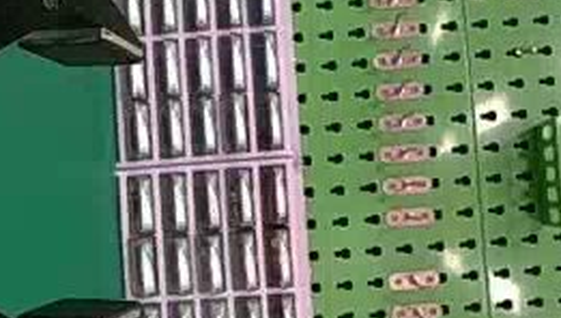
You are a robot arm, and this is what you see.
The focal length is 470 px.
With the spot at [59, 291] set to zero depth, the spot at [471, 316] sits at 6.5 inches.
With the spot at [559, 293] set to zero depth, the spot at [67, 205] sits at -5.1 inches.
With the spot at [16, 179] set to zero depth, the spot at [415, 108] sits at 10.1 inches.
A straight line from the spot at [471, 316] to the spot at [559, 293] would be 5.6 inches long.
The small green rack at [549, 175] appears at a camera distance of 25.2 inches.
